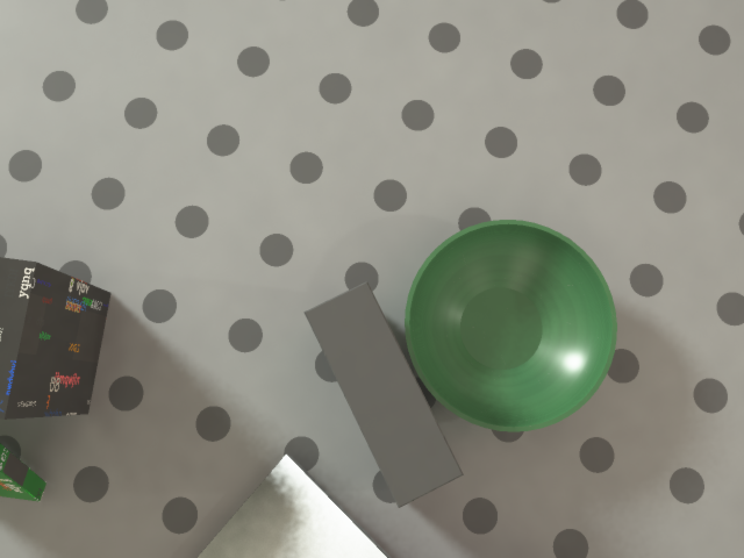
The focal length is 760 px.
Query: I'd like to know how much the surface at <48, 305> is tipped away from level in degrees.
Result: 90
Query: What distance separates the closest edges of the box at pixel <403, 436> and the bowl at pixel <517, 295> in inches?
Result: 0.2
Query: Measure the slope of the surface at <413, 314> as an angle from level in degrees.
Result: 58
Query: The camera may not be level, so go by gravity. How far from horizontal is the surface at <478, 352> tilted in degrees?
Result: 1
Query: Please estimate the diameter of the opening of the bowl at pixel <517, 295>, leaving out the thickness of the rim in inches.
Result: 4.7
